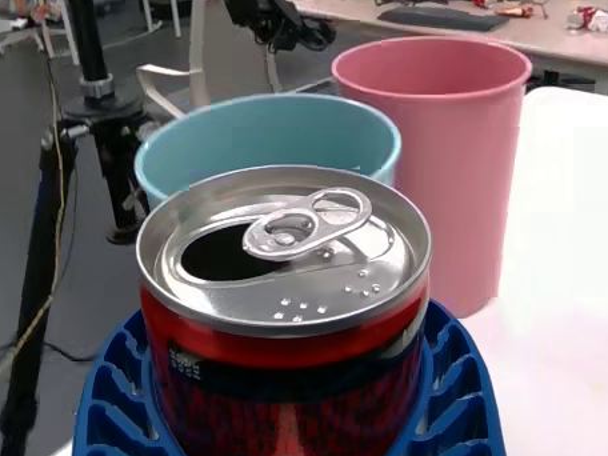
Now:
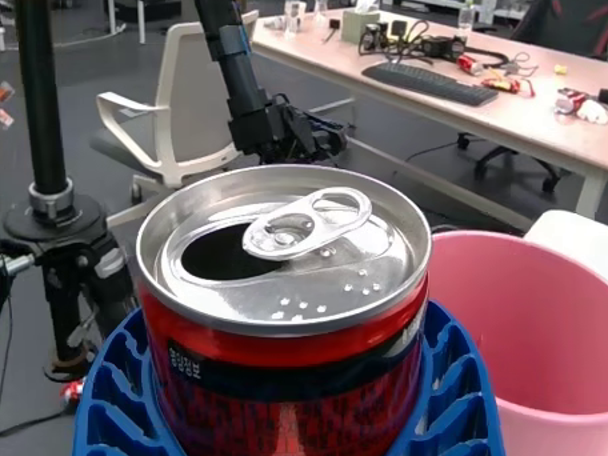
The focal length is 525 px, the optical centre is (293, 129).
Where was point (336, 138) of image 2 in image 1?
[326, 27]
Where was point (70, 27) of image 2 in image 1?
[110, 30]
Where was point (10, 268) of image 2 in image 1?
[71, 135]
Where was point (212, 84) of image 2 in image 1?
[239, 45]
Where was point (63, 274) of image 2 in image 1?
[111, 146]
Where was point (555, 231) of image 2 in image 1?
[539, 100]
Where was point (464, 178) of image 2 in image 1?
hidden
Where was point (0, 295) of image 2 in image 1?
[66, 161]
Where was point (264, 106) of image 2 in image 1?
out of view
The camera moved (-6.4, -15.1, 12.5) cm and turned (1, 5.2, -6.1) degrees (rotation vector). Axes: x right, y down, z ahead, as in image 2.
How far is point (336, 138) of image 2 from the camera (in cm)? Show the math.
Match in image 1: (326, 27)
Lens distortion: small
With the camera's turn undone = (326, 27) rotated by (-1, -5.2, 6.1) degrees = (288, 38)
Shift in y = 38 - 138 = -100 px
Pixels from centre = 38 - 129 = -91 px
Depth = (focal length · move down - pixels from centre · move ahead) / shift = (525 · (-15.1) - (-91) · 12.5) / (-100) = (-7927.5 - (-1137.5)) / (-100) = -6790 / (-100) = 67.9 cm
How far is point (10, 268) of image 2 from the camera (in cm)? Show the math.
Match in image 1: (71, 135)
Lens distortion: small
With the camera's turn undone = (71, 135) rotated by (-1, -5.2, 6.1) degrees = (13, 117)
Shift in y = 117 - 268 = -151 px
Pixels from centre = 117 - 129 = -12 px
Depth = (focal length · move down - pixels from centre · move ahead) / shift = (525 · (-15.1) - (-12) · 12.5) / (-151) = (-7927.5 - (-150)) / (-151) = -7777.5 / (-151) = 51.5 cm
